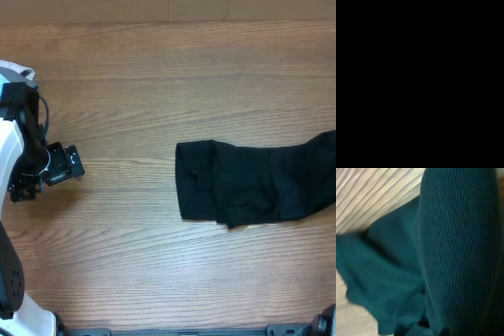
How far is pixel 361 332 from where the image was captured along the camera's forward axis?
46.0 cm

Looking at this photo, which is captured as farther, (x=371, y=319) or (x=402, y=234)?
(x=371, y=319)

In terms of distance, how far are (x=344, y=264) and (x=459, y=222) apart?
0.32m

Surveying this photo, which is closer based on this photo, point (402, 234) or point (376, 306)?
point (402, 234)

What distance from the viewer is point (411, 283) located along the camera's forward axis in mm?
301

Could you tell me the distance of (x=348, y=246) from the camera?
340 millimetres

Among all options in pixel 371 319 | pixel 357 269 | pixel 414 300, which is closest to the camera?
pixel 414 300

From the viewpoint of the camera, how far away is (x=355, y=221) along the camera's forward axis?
0.33 metres

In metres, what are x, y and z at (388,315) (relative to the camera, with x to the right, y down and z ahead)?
(-0.050, 0.106, 0.366)

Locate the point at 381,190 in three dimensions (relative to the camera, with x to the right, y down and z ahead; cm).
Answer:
(-4.6, -7.7, 28.4)

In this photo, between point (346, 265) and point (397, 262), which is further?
point (346, 265)

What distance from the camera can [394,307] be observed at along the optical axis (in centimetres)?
34.6

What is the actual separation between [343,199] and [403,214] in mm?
106

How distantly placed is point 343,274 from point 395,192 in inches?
7.14

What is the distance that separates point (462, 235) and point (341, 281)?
375 millimetres

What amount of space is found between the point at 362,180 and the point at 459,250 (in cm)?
24.9

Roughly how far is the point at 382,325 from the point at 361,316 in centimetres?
5.9

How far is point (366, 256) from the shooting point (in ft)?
1.07

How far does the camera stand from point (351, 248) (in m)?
0.34

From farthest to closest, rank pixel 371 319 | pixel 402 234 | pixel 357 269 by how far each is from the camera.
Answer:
pixel 371 319 > pixel 357 269 > pixel 402 234

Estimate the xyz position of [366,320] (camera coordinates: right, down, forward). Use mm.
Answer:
(-100, 132, 429)

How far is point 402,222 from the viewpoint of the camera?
27.1 cm

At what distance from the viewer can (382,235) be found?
299 mm
